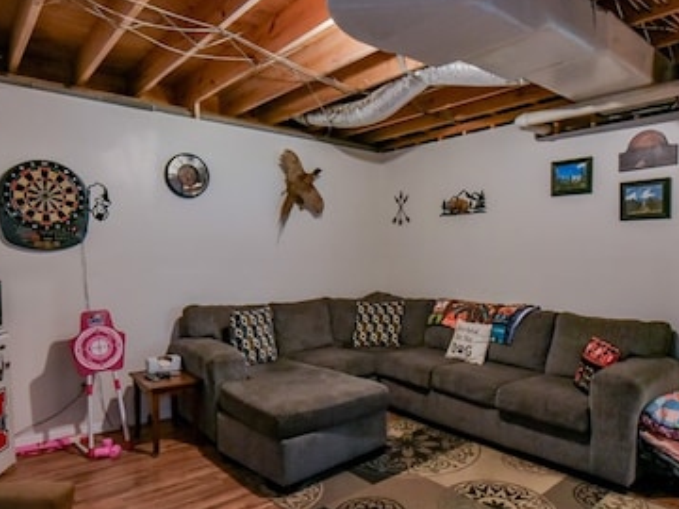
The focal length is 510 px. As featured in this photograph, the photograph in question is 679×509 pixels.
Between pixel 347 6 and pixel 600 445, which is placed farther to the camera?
pixel 600 445

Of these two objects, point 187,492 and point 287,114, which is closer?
point 187,492

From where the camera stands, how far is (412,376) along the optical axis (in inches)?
151

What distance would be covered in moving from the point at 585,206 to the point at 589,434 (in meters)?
1.75

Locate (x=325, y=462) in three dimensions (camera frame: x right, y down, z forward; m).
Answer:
(-0.07, 1.22, 2.93)

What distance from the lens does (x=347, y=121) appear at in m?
4.17

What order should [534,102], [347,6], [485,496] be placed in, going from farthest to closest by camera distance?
[534,102]
[485,496]
[347,6]

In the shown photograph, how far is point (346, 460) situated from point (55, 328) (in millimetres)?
2205

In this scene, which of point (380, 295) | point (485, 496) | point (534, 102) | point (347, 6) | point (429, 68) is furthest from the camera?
point (380, 295)

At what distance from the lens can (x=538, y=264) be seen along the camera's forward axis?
4.08 metres

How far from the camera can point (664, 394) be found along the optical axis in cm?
289

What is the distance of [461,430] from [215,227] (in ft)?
8.31

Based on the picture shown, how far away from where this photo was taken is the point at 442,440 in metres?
3.51

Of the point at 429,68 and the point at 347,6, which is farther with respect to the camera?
the point at 429,68

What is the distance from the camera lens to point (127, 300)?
3.89 m

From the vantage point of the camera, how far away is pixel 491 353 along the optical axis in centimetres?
388

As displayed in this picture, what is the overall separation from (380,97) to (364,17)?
1802 mm

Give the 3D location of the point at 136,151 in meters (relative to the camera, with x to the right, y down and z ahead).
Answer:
(-1.51, -0.77, 3.94)

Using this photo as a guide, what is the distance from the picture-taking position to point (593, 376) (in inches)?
114

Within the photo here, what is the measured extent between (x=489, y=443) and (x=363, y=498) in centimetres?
111

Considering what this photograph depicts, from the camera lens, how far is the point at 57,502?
6.48 feet

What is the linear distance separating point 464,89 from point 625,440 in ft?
8.48

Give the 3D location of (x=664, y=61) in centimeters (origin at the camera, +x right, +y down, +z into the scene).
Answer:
(196, -116, 298)
